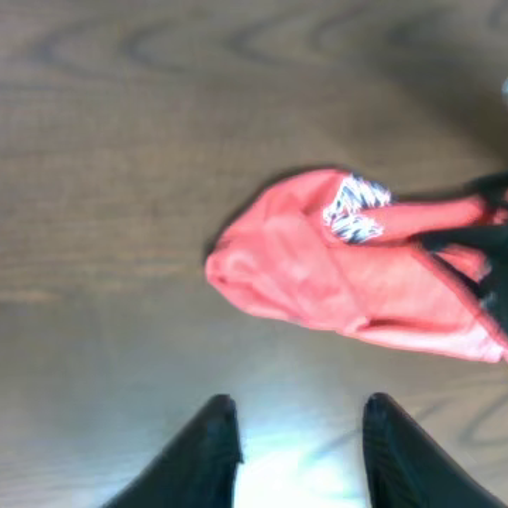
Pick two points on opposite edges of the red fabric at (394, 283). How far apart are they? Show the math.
Physical size ≈ 16.1 cm
Edge pixels: (378, 343), (416, 203)
Size in the image = √((416 - 378)² + (343 - 203)²) = 145 px
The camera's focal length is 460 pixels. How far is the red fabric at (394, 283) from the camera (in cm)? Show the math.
Distance = focal length × physical size / size in the image = 460 × 16.1 / 145 = 51.1 cm
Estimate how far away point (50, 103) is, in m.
0.459
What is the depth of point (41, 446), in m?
0.419
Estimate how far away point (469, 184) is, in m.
0.540
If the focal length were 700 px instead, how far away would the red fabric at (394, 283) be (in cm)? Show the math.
Distance = focal length × physical size / size in the image = 700 × 16.1 / 145 = 77.7 cm
